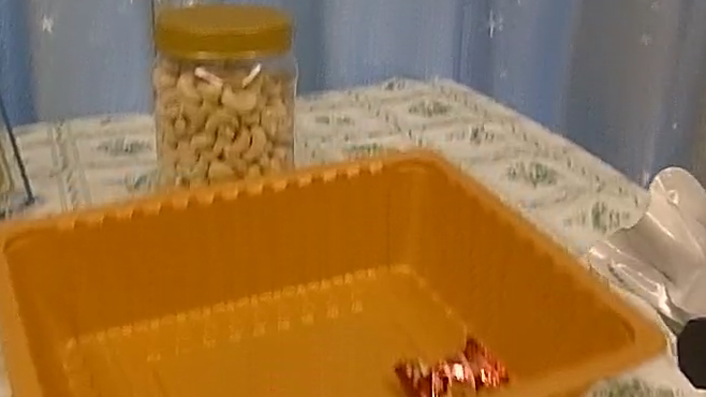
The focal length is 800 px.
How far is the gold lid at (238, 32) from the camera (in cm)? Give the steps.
Physical span ≈ 9.0 cm
Endpoints: (155, 32), (292, 32)
Apparent span = 292 - 155 = 137 px
Depth = focal length · physical span / apparent span = 800 · 9.0 / 137 = 52.6 cm
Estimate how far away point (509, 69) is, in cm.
97.2
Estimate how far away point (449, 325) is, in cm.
43.7
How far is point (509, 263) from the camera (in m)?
0.41
